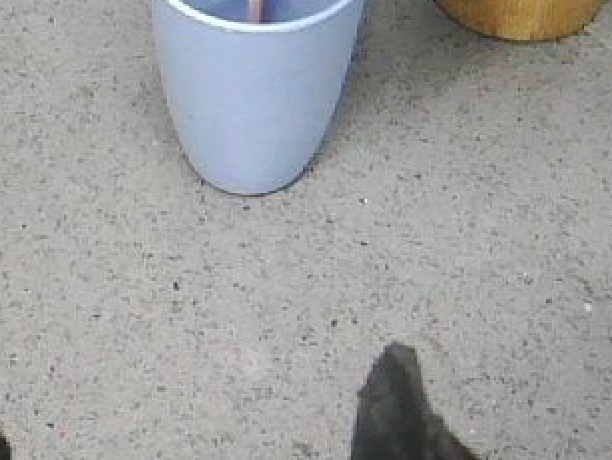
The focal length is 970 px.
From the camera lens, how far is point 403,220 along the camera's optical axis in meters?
0.404

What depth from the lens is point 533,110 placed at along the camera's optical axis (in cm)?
44.4

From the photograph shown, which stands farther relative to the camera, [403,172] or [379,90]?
[379,90]

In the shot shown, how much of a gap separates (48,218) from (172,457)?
11.6 cm

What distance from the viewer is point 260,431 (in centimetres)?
34.5

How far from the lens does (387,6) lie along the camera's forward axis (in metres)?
0.477

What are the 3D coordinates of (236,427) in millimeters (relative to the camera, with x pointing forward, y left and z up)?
(345, 25, -70)

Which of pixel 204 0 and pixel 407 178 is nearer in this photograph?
pixel 204 0

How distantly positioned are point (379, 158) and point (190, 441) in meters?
0.151

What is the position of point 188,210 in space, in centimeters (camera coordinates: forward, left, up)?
(39.9, 4.8, 0.8)

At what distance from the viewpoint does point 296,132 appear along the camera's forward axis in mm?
368

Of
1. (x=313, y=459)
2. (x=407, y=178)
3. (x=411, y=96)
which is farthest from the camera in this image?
(x=411, y=96)

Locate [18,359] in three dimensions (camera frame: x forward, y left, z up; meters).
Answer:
(0.354, 0.106, -0.048)

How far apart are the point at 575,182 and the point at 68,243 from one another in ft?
0.689

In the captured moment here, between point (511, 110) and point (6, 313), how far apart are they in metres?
0.234

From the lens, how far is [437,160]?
424mm

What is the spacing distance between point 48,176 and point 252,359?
121 mm

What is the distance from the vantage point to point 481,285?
388 mm

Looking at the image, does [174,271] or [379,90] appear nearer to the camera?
[174,271]

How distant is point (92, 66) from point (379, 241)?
0.515 feet

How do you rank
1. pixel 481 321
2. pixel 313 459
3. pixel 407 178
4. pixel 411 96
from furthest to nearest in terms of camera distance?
pixel 411 96 → pixel 407 178 → pixel 481 321 → pixel 313 459

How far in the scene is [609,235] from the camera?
0.406 m

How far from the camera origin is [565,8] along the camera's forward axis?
45.4 centimetres
